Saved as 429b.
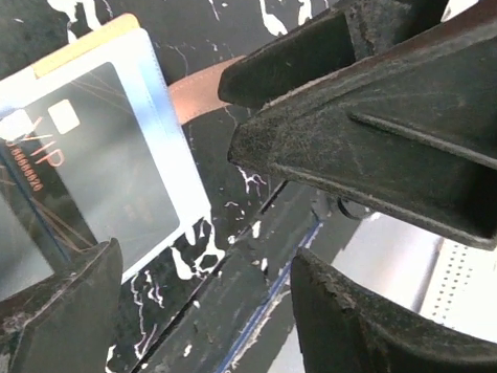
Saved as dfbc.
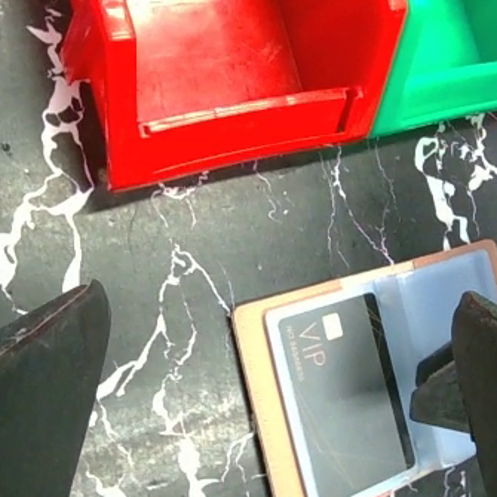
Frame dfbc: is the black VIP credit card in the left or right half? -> Right
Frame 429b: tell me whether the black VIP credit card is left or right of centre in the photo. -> Left
